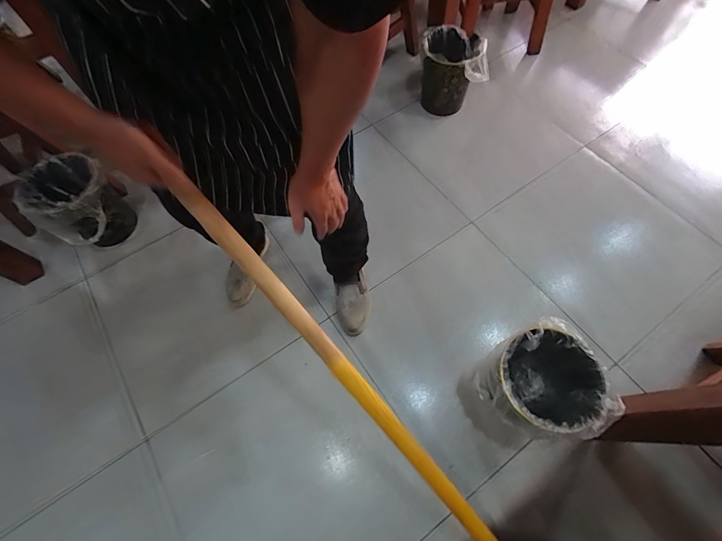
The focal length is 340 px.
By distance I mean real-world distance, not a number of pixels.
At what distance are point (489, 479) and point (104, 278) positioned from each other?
133.1 cm

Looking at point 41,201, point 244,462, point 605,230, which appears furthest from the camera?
point 605,230

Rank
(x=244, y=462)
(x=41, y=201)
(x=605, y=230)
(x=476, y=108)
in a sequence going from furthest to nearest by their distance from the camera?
(x=476, y=108) > (x=605, y=230) > (x=41, y=201) > (x=244, y=462)

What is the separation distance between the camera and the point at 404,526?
0.842 meters

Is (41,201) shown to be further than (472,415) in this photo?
Yes

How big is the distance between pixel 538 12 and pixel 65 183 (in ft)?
6.642

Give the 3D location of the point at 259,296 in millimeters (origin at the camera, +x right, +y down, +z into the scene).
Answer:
(-337, 85, 1124)

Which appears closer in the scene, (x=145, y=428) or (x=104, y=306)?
(x=145, y=428)

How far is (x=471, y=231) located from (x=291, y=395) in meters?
0.789

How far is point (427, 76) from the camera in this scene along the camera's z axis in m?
1.336

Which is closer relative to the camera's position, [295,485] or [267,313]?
[295,485]

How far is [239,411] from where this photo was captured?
0.961m

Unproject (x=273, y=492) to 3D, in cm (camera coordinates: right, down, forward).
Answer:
(-23.1, 59.0, 89.5)

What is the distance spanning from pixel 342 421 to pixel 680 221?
4.220ft

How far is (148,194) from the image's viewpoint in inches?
52.45

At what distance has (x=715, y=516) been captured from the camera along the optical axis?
821mm

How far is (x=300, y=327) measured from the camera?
534 mm

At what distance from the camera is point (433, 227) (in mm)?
1153

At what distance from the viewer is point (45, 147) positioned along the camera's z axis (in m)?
1.112

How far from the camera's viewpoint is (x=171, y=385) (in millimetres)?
935

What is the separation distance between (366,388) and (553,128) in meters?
1.347

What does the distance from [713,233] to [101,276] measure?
82.44 inches

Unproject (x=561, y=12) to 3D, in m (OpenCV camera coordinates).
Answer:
(1.042, -1.344, 1.757)
